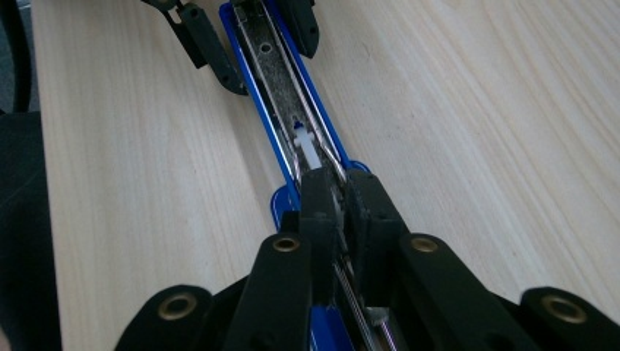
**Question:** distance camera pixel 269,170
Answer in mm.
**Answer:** 156 millimetres.

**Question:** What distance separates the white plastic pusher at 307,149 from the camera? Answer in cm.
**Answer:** 10.9 centimetres.

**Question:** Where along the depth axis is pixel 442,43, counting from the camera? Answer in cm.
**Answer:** 17.4 centimetres.

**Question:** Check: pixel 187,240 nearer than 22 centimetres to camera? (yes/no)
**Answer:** Yes.

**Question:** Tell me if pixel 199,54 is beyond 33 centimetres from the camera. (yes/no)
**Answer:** No.

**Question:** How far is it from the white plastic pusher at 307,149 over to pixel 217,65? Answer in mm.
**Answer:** 58 millimetres.

